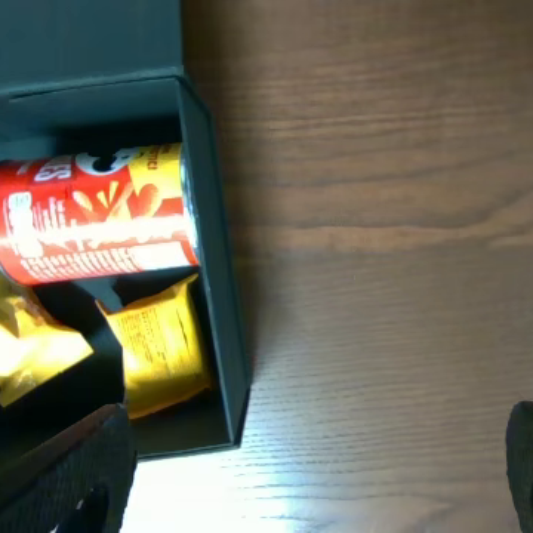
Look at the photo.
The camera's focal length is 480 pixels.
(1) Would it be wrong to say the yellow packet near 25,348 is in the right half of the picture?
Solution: yes
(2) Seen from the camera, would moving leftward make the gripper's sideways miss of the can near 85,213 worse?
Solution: no
